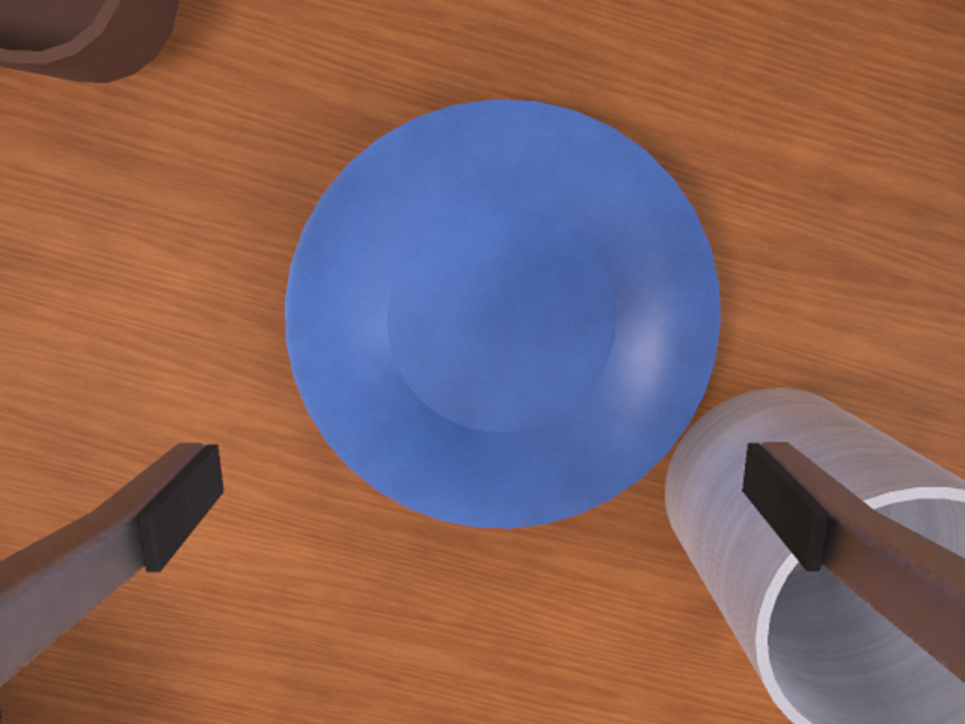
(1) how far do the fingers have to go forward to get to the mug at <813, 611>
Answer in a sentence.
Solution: Depth-wise, along the approach, the mug at <813, 611> lies in front of the fingers by 3.2 inches.
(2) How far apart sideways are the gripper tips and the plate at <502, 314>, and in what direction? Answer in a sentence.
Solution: The side-to-side move that centers the gripper on the plate is 0.3 inches right.
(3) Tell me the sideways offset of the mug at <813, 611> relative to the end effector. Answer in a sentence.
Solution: The off-center distance of the mug at <813, 611> from the gripper centerline is 4.5 inches right.
